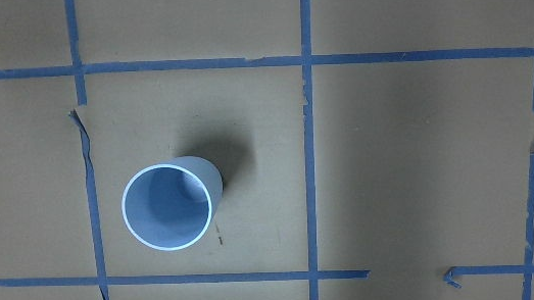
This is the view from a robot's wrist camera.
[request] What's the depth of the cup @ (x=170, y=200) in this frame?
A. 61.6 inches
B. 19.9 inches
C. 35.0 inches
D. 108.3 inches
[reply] B. 19.9 inches
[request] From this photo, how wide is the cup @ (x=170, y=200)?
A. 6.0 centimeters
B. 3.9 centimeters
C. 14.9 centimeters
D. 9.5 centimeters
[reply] D. 9.5 centimeters
